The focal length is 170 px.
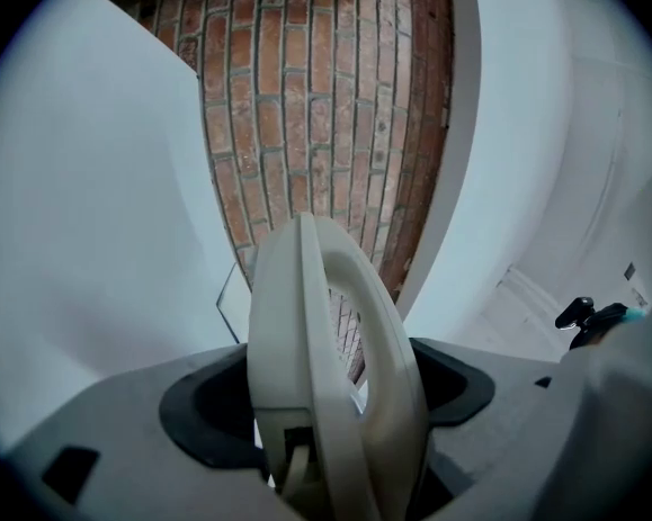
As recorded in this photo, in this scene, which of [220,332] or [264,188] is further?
[264,188]

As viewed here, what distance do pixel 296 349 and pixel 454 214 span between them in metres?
0.616

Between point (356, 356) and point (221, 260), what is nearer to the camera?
point (221, 260)

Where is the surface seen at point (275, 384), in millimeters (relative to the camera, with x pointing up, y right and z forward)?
(-56, -23, 65)

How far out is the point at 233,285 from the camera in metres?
0.416

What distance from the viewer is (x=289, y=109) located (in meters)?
0.312

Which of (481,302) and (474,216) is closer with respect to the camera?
(474,216)

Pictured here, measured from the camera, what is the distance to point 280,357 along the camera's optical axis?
73 millimetres

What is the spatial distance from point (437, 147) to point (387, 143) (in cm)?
21.3

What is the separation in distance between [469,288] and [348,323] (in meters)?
0.835

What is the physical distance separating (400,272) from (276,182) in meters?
0.672

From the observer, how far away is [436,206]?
52.6 cm

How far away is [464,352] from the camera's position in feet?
0.205

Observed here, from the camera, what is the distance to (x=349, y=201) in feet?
1.637

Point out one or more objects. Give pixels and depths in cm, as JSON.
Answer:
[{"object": "handset", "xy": [389, 369], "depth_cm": 7.6}]

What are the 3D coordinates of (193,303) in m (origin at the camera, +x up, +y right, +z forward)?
(-0.065, -0.203, 0.219)

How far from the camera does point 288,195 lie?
1.422ft

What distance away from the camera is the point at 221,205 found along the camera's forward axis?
39.0cm
